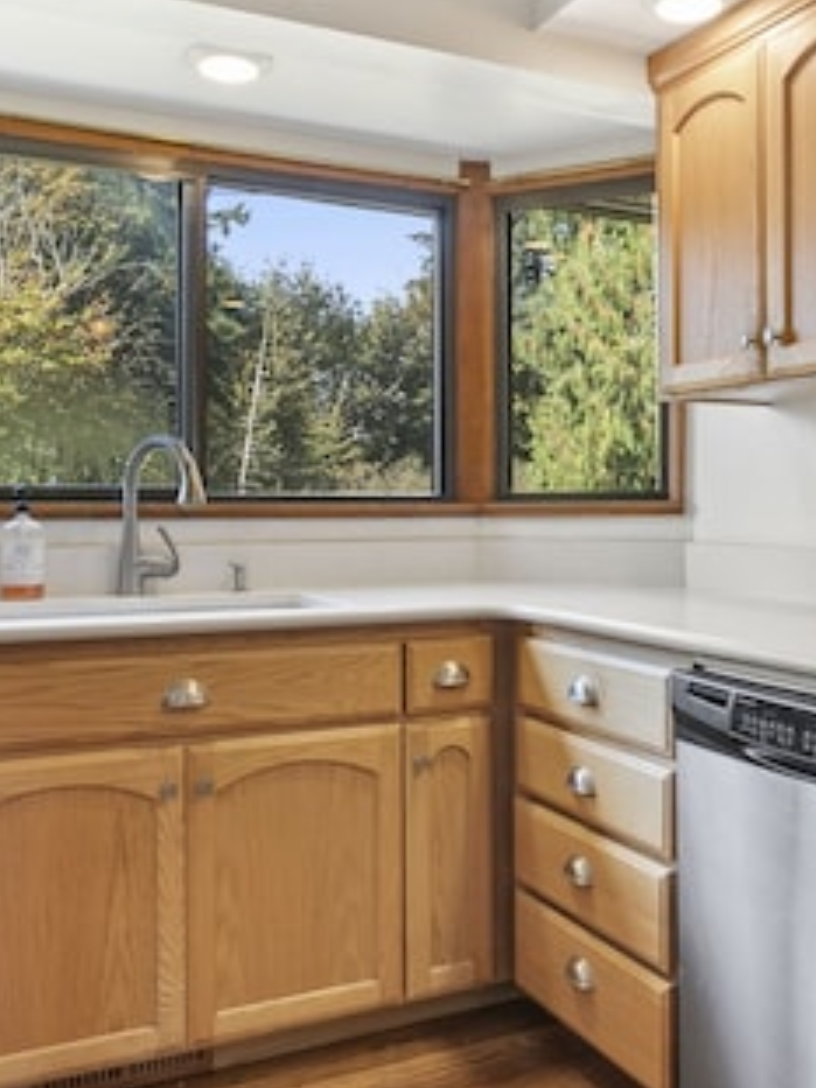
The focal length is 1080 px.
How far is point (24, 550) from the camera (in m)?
2.363
